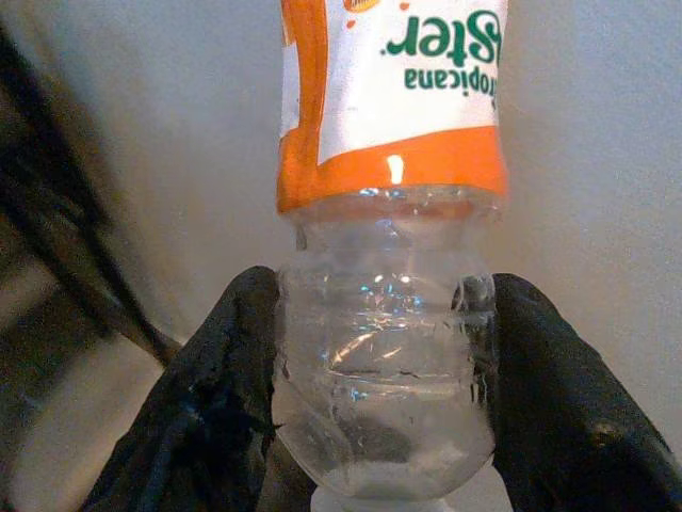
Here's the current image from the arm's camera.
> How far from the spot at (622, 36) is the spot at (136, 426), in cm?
21.5
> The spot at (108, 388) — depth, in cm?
88.5
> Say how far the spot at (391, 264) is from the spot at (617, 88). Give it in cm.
17.6
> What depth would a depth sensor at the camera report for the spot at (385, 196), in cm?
7.3
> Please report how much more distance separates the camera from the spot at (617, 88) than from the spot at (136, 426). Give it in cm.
12.9
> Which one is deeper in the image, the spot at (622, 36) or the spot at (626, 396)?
spot at (622, 36)
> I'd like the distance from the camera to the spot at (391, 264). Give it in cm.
7.6
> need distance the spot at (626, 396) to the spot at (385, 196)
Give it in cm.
4.7
